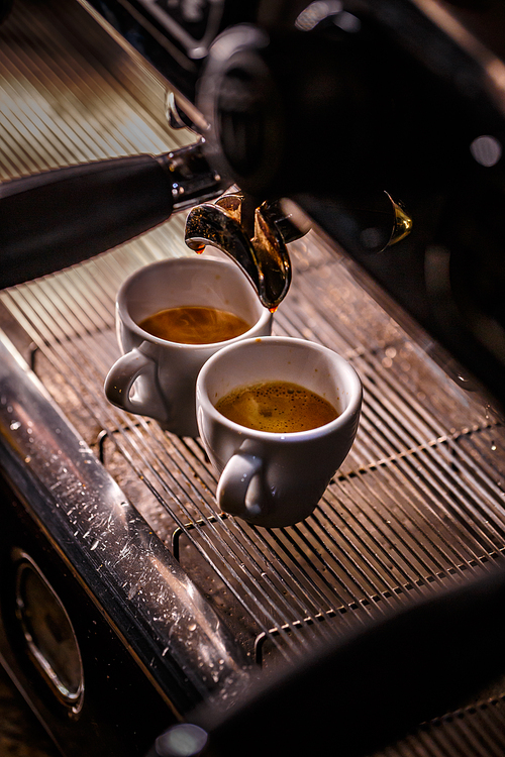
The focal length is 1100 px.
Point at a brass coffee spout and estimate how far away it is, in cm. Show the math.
Pixel: (247, 240)
Opposite edges: (203, 203), (290, 278)
Apparent span = sqrt((290 - 203)^2 + (278 - 203)^2) = 115 px
True span ≈ 4.2 cm
Distance = focal length * true span / apparent span = 1100 * 4.2 / 115 = 40.2 cm
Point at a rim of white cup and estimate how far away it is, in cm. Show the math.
Pixel: (282, 435)
Opposite edges: (197, 383), (361, 399)
Apparent span = sqrt((361 - 197)^2 + (399 - 383)^2) = 165 px
True span ≈ 6.6 cm
Distance = focal length * true span / apparent span = 1100 * 6.6 / 165 = 44.0 cm
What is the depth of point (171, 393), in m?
0.492
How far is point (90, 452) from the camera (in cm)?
49.5
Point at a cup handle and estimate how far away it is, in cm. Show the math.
Pixel: (127, 380)
Opposite edges: (122, 355), (160, 422)
Apparent span = sqrt((160 - 122)^2 + (422 - 355)^2) = 77 px
True span ≈ 3.4 cm
Distance = focal length * true span / apparent span = 1100 * 3.4 / 77 = 48.6 cm
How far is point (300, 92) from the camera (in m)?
0.335
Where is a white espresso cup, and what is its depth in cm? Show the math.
Pixel: (270, 455)
Opposite edges: (262, 524), (290, 338)
Apparent span = sqrt((290 - 262)^2 + (524 - 338)^2) = 188 px
True span ≈ 7.6 cm
Distance = focal length * true span / apparent span = 1100 * 7.6 / 188 = 44.5 cm
